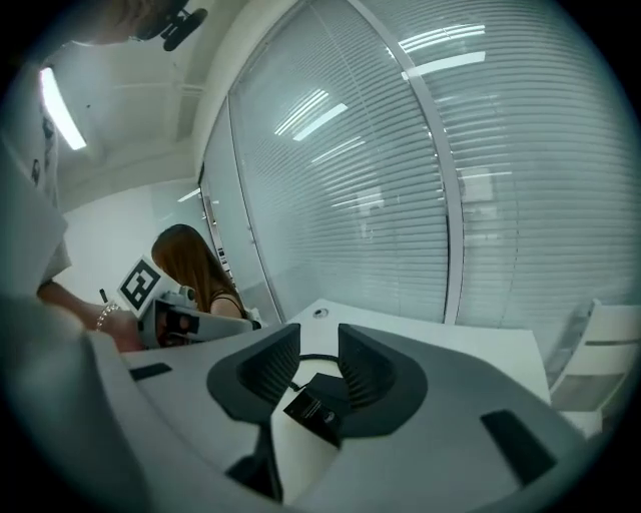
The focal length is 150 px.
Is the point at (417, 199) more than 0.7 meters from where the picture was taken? no
